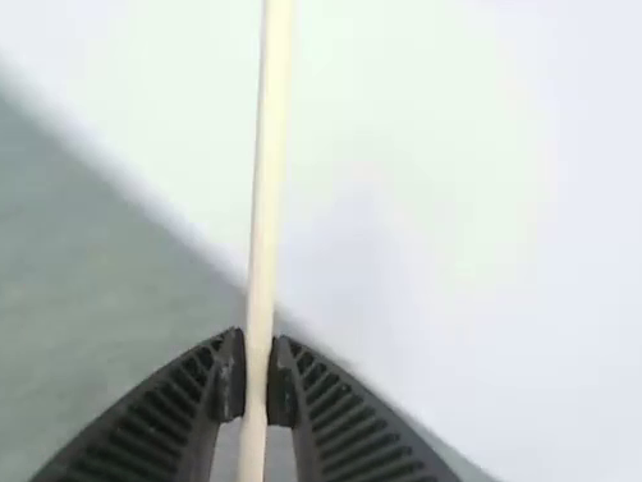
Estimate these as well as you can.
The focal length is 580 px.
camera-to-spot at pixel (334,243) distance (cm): 54
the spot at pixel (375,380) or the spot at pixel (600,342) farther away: spot at pixel (375,380)
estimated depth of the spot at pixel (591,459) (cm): 59
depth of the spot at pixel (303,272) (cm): 57
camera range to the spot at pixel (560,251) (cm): 48
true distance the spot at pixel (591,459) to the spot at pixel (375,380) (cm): 23
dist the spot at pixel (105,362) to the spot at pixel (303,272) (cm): 20
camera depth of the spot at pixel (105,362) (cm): 44
